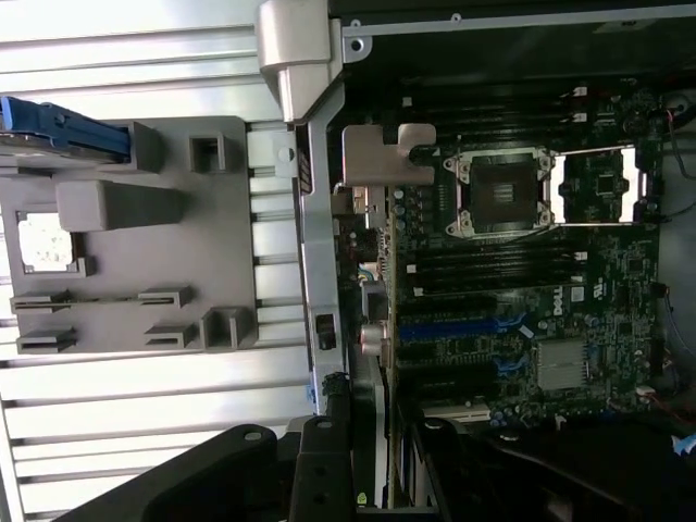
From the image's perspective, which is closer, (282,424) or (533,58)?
(533,58)

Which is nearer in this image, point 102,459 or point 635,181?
point 635,181

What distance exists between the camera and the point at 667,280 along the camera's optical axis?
0.404m

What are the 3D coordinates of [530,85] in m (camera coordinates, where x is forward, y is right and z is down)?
(0.354, 0.153, -0.151)

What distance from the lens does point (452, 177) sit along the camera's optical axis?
1.202 ft

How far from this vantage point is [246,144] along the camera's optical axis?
377 mm

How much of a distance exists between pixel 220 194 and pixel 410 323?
0.672 feet

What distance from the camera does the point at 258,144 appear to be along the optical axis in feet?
1.243

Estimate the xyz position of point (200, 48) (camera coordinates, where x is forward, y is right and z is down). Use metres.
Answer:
(0.365, -0.126, -0.188)

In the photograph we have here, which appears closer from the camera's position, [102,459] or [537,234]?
[537,234]

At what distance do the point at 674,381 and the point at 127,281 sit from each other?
51.8 centimetres

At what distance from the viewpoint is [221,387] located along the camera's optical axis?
16.12 inches

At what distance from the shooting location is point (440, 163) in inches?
14.36

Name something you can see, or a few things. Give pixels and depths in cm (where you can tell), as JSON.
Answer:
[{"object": "gpu", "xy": [373, 327]}, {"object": "processor socket", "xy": [499, 194], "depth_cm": 36.9}]

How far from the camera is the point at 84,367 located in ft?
1.328

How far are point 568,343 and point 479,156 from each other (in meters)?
0.186

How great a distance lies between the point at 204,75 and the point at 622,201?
359 mm

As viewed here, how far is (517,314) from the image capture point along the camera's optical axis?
384 mm
